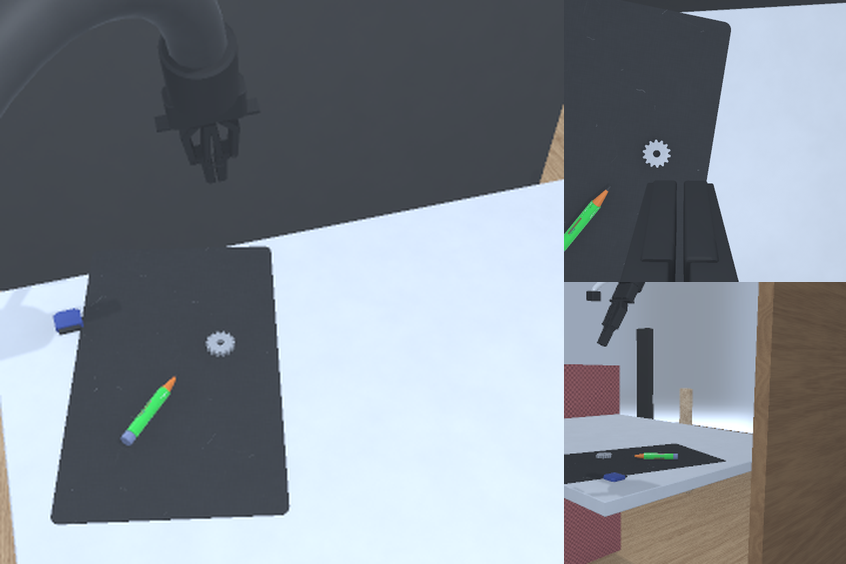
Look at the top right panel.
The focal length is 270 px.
The marker at pixel <579, 225> is how far from point <574, 277>?
Answer:
Approx. 0.084 metres.
Point <821, 175> is how far from the gear at pixel <658, 158>?
Answer:
Approx. 0.258 metres.
Point <802, 134> is how far from point <657, 88>?
Answer:
Approx. 0.234 metres.
Point <589, 205> is how far from point <770, 97>?
Answer:
Approx. 0.311 metres.
How much distance separates the camera from the gear at pixel <658, 158>?
Answer:
Approx. 0.388 metres.
From the camera's point of view, is point <589, 205> more than 0.84 metres away? (Y/N)
Answer:
N.
Does the marker at pixel <579, 225> sit beyond the 0.2 metres mark from the camera? (Y/N)
Answer:
Y.
